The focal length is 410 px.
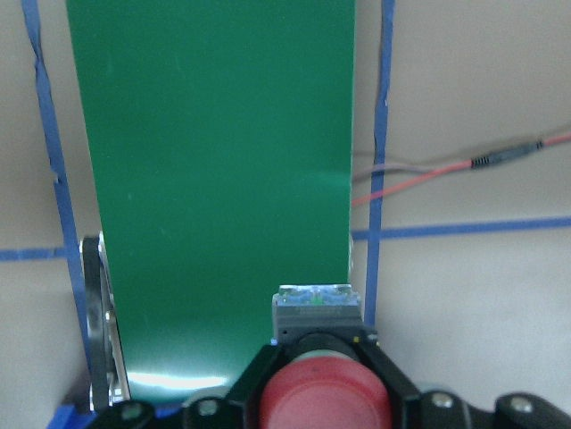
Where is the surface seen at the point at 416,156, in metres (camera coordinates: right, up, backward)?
(0.101, 0.045, -0.324)

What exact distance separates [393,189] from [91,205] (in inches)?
9.17

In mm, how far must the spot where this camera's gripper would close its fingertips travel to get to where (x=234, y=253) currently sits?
114

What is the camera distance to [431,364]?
15.30 inches

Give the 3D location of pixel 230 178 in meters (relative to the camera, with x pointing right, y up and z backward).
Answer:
(-0.033, 0.021, -0.245)

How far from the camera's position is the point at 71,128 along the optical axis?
0.29 meters

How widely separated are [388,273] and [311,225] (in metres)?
0.13

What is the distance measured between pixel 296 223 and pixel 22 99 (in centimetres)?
20.7

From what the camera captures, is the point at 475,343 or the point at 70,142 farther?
the point at 475,343

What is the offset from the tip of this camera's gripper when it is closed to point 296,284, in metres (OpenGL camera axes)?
(-0.006, 0.012, -0.108)

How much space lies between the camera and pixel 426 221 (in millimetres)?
342

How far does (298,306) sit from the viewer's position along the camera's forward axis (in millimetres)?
169

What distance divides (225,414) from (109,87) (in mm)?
183

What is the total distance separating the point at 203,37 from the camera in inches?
8.68

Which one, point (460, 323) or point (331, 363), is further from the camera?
point (460, 323)

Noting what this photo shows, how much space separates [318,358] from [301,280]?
140 mm

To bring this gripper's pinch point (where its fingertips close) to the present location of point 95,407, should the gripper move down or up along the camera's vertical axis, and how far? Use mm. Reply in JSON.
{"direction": "down", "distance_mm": 77}

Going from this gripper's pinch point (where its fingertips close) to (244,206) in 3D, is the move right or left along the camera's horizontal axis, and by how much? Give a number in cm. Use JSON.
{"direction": "left", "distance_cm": 3.8}

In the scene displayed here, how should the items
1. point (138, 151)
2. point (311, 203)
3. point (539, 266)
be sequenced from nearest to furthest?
point (138, 151)
point (311, 203)
point (539, 266)

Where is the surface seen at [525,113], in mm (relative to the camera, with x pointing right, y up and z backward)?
(186, 78, -322)

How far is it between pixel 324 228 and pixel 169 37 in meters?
0.14

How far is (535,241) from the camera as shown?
0.36 m

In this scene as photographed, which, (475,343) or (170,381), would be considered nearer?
(170,381)

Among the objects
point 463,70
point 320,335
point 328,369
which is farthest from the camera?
point 463,70

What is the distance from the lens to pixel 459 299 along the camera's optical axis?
36.9 cm

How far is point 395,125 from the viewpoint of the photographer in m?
0.32

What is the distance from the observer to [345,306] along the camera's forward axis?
6.59 inches
